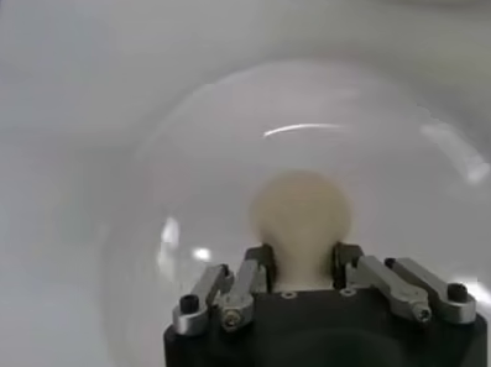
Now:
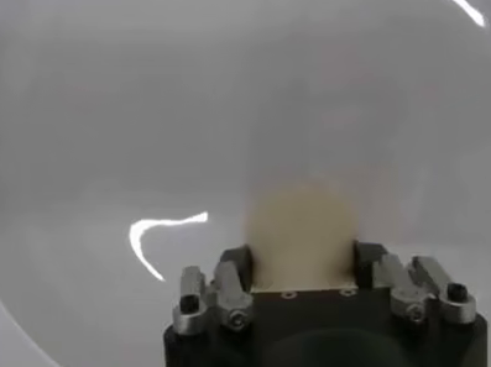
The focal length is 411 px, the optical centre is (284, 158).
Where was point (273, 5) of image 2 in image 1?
[324, 177]
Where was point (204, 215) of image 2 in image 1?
hidden
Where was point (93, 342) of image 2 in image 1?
out of view
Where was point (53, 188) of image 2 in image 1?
[141, 276]
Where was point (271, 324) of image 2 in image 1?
on the gripper
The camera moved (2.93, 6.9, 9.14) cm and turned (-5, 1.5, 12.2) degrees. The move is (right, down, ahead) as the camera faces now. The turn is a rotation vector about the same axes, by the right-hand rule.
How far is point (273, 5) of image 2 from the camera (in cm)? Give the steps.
In image 1: (324, 177)
Lens distortion: small
With the camera's turn undone = (324, 177) rotated by (5, -1.5, -12.2) degrees = (313, 134)
Disparity in y = 134 - 5 = 129 px
Pixels from centre = 134 - 158 = -24 px
Depth = (focal length × move down - pixels from centre × move ahead) / disparity = (411 × 6.9 - (-24) × 9.14) / 129 = (2835.9 - (-219.36)) / 129 = 3055.26 / 129 = 23.7 cm
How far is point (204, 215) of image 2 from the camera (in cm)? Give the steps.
In image 1: hidden, so can't triangulate
Depth ≈ 23.6 cm
